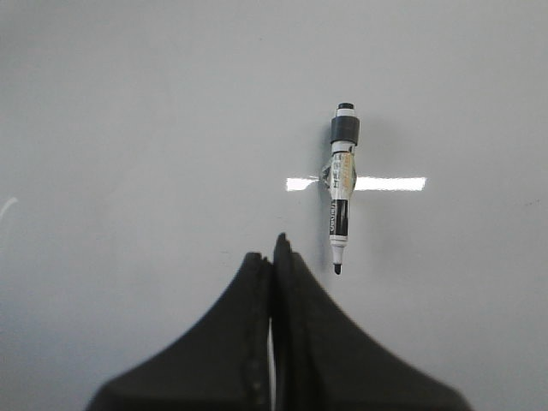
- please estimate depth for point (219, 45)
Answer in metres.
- approximately 0.372 metres
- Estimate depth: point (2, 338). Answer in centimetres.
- approximately 34.1 centimetres
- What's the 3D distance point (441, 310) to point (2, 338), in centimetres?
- approximately 36.0 centimetres
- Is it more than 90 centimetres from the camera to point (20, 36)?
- no
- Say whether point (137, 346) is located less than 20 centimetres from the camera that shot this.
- no
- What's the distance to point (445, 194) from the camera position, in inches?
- approximately 14.4 inches
